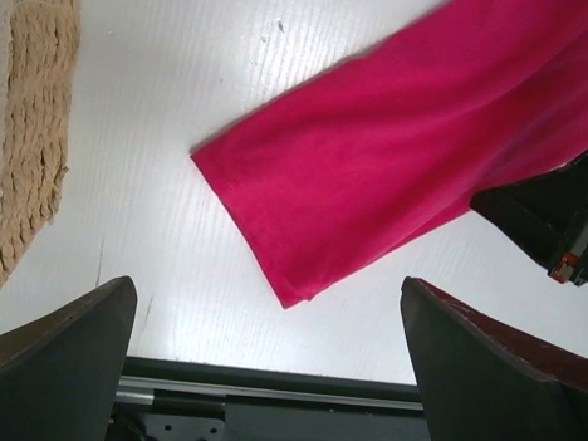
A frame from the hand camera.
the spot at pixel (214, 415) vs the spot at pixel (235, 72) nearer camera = spot at pixel (235, 72)
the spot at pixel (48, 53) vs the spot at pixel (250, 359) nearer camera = spot at pixel (48, 53)
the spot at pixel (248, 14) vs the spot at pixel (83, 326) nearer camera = spot at pixel (83, 326)
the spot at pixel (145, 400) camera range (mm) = 406
